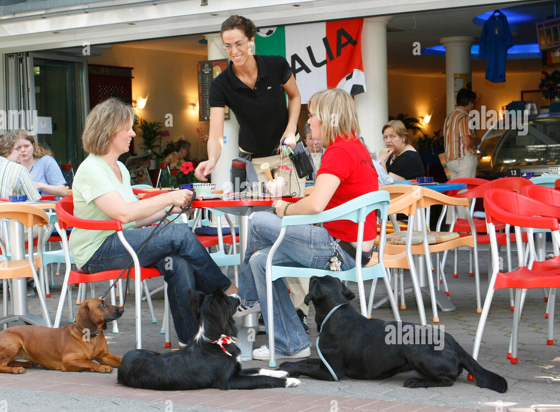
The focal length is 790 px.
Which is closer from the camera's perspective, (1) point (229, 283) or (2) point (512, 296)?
(1) point (229, 283)

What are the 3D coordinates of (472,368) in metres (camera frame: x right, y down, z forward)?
(0.94, 0.79, 3.85)

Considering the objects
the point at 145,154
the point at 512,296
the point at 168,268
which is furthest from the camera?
the point at 145,154

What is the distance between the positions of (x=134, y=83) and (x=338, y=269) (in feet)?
43.2

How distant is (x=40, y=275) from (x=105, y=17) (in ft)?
20.3

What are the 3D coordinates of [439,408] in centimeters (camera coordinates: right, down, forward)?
(71, 90, 350)

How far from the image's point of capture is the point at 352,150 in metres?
4.35

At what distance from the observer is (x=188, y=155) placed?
14925 millimetres

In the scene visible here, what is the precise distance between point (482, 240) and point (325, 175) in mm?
2448

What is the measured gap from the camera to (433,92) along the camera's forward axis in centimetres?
2234

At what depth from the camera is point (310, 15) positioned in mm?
10452

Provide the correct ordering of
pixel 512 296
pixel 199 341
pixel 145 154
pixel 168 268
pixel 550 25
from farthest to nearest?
pixel 145 154 → pixel 550 25 → pixel 512 296 → pixel 168 268 → pixel 199 341

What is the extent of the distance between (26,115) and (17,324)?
7825mm

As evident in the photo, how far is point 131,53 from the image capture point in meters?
16.5

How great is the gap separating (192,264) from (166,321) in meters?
0.73

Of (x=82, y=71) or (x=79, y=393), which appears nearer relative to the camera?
(x=79, y=393)

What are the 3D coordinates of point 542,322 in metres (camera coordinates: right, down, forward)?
(1.86, 0.83, 5.64)

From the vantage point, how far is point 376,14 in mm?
9994

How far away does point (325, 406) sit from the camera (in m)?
3.58

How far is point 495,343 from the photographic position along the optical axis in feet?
16.2

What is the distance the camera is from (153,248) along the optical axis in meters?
4.52

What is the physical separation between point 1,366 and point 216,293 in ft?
4.94

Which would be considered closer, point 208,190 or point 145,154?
point 208,190
